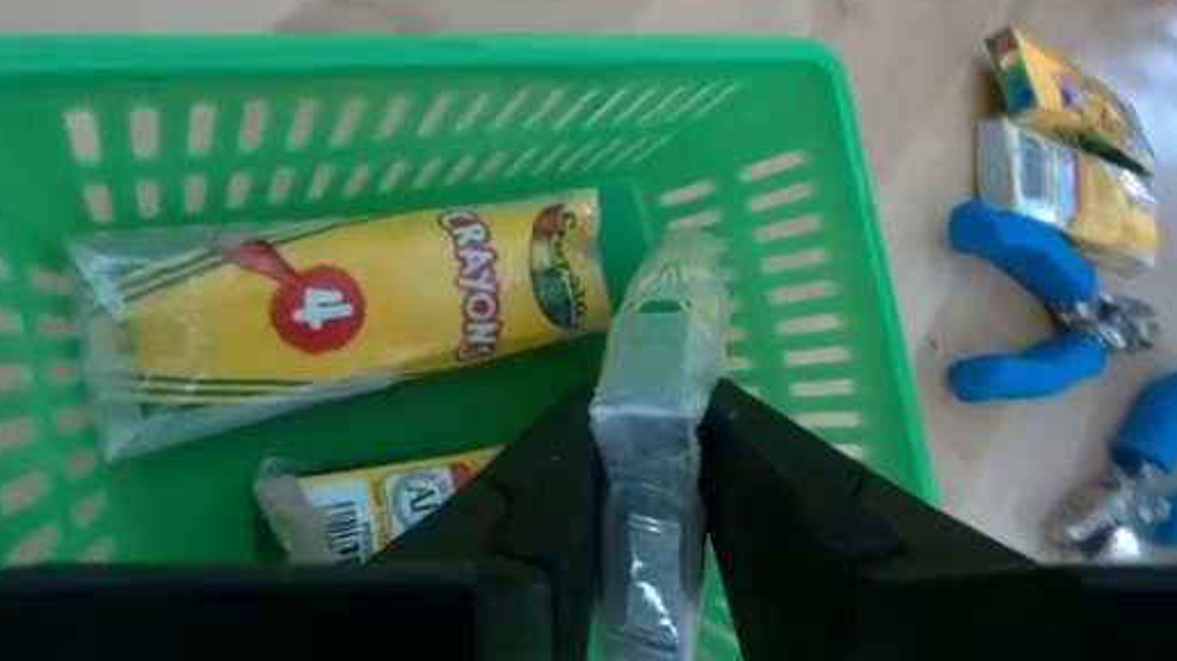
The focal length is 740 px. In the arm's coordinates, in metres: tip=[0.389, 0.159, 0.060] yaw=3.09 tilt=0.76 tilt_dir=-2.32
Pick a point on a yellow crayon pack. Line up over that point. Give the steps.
Yellow crayon pack: pixel (654, 348)
Where the gripper would land: (484, 413)
Offset right in the picture ≈ -0.009 m, after correcting for the viewing angle (in raw pixels, the point is right of the landing spot)
Offset up in the picture ≈ 0.007 m
Picture right, in the arm's axes = (cos(yaw), sin(yaw)) = (cos(3.09), sin(3.09)) = (-0.999, 0.052)
Picture up, in the arm's axes = (-sin(yaw), cos(yaw)) = (-0.052, -0.999)
Move = offset right × picture right + offset up × picture up = -0.009 × (-0.999, 0.052) + 0.007 × (-0.052, -0.999) = (0.009, -0.007) m
Target = tip + move = (0.389, 0.159) + (0.009, -0.007) = (0.398, 0.152) m
Distance to move = √(0.009² + (-0.007)²) = 0.011 m
Lined up to begin with (within 0.02 m)? 0.011 < 0.02, so yes
